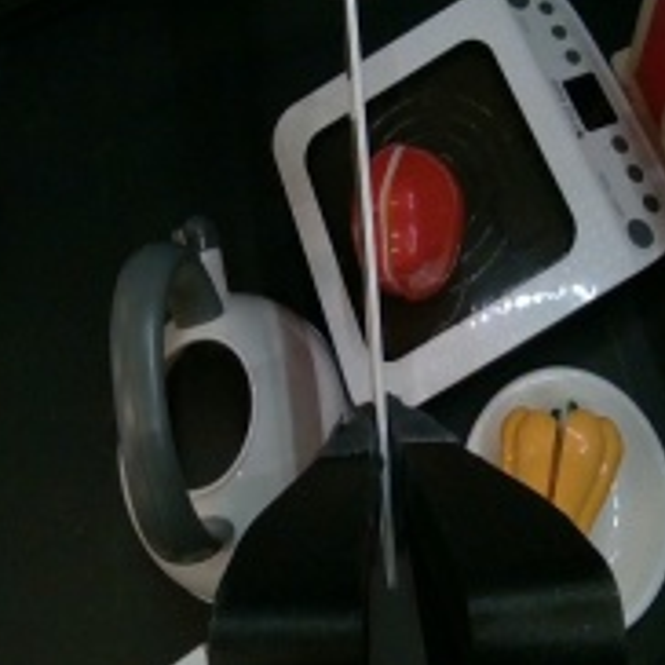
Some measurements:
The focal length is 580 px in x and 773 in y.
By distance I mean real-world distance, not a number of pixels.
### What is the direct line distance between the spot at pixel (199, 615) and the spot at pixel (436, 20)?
12 in.

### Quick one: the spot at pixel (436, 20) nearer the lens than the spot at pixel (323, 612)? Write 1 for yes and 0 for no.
0

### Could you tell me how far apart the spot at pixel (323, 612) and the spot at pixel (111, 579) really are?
13 in.

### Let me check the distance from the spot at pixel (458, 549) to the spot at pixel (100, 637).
13 in.

